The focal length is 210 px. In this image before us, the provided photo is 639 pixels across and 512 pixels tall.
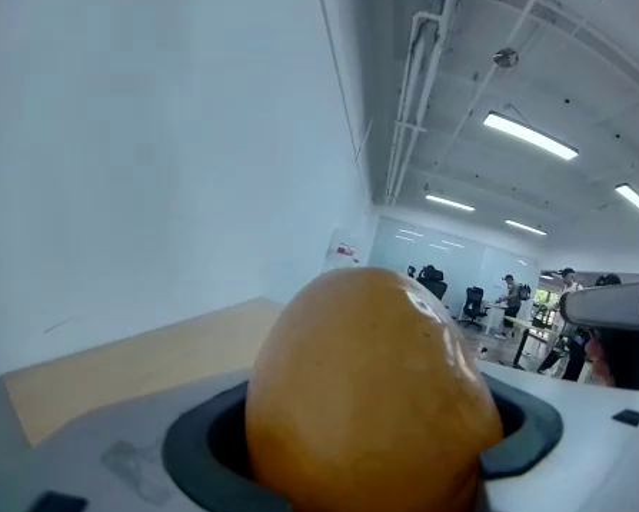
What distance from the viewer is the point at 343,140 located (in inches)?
62.72

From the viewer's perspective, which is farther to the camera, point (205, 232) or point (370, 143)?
point (370, 143)

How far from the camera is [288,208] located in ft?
3.60

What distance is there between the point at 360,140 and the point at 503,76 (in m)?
1.88

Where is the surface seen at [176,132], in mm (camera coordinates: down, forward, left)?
(-273, 423, 332)

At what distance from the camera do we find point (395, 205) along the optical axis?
184.06 inches

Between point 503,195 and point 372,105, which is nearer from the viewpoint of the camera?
point 372,105

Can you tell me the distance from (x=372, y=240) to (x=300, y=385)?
4.92 m

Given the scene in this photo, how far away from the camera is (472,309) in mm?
4031

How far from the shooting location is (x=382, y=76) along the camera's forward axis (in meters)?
2.04

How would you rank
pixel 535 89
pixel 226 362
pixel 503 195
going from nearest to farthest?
pixel 226 362 < pixel 535 89 < pixel 503 195

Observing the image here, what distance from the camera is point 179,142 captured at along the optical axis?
0.44 metres

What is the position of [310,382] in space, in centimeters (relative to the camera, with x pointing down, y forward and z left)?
(3.6, 5.8, 0.3)

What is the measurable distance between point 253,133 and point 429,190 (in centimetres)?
467.3

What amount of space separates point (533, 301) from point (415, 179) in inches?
168.41

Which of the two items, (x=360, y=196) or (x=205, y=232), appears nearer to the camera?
(x=205, y=232)

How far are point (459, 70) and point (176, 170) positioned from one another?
2.92 metres

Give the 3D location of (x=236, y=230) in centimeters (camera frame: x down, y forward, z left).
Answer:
(-8.7, 76.0, 29.4)

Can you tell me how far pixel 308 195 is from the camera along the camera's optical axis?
1291 mm

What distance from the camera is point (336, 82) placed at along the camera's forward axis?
1093 millimetres

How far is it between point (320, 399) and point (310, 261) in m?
1.66

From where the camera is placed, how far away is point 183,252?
561mm

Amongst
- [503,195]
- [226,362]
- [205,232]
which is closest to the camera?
[226,362]
